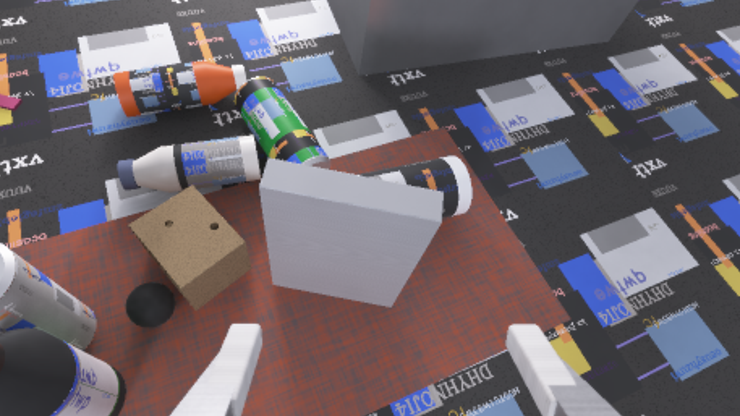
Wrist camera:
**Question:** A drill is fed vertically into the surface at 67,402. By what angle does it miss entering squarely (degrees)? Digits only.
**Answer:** 90

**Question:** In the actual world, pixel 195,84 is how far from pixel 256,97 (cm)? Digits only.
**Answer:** 7.5

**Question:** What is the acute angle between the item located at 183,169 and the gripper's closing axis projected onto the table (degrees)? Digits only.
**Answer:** 15

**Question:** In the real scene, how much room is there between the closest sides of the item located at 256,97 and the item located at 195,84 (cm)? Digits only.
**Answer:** 1.6

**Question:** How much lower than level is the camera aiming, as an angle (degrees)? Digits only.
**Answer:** 58

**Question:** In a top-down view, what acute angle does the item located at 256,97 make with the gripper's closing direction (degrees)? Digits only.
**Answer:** 57

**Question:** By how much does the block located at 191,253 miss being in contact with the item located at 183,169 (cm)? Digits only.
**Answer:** 2.5

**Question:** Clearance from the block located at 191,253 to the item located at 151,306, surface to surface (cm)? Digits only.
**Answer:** 0.6

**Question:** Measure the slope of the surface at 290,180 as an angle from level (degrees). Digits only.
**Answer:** 0

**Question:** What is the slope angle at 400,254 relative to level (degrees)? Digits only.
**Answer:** 90

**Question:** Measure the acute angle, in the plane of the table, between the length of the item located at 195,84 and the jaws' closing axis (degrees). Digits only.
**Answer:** 18

